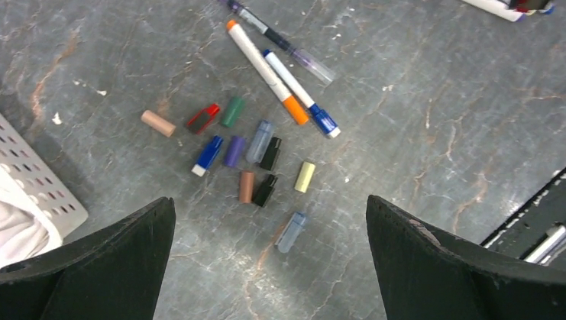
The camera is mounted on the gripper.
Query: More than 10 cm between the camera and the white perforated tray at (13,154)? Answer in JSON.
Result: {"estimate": true}
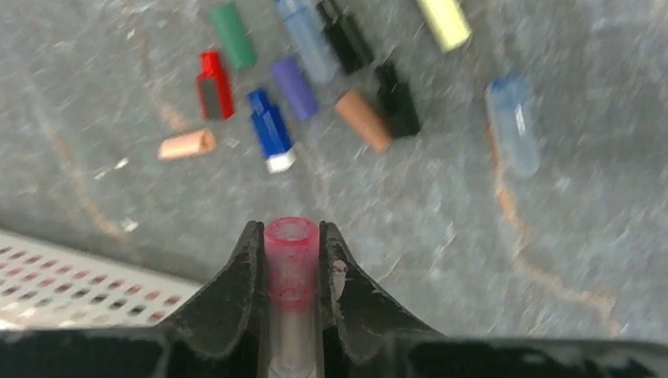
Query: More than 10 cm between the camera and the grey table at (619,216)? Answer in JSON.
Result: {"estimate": true}
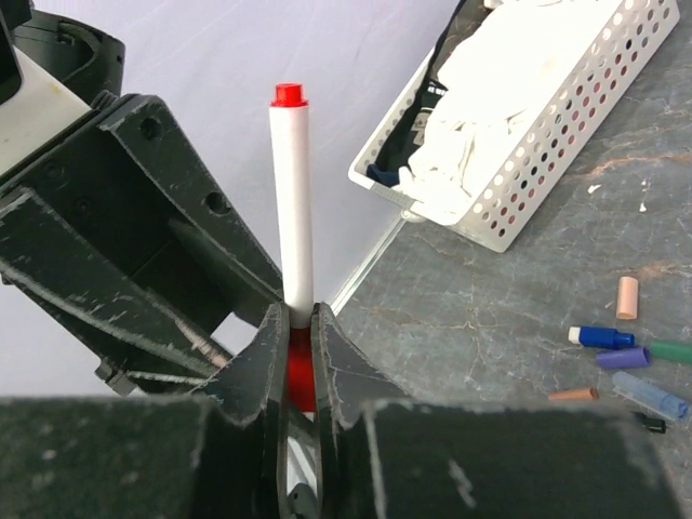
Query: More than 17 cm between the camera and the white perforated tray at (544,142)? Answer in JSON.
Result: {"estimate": true}
